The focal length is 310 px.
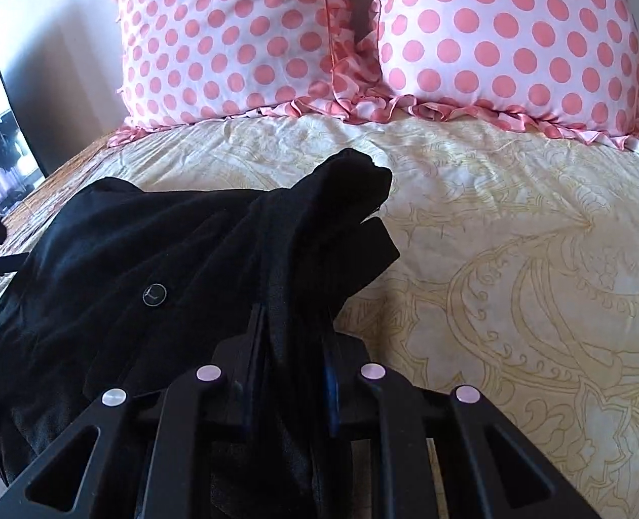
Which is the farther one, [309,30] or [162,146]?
[162,146]

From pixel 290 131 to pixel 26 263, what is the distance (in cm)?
33.4

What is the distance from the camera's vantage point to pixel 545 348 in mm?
121

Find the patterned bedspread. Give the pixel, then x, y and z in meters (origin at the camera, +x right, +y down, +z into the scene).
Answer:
(519, 260), at (0.120, 0.003, 0.161)

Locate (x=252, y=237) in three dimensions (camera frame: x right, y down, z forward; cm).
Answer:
(-3.8, -1.2, 17.4)

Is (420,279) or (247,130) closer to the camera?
(420,279)

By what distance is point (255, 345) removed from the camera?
0.308ft

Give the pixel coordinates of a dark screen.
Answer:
(12,118)

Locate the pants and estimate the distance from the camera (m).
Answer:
(129, 250), 0.187 m

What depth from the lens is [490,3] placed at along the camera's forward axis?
20.5cm

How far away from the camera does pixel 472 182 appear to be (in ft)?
0.72

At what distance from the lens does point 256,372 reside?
0.278 ft

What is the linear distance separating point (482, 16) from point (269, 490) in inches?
15.88

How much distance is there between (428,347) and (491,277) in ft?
0.19

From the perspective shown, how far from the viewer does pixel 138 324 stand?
14.5cm

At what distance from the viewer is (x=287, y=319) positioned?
0.349 feet

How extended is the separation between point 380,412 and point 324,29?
42.4 centimetres

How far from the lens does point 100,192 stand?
0.25m

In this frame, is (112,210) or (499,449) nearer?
(499,449)

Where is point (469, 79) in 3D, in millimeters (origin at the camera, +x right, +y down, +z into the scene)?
(171, -192, 276)
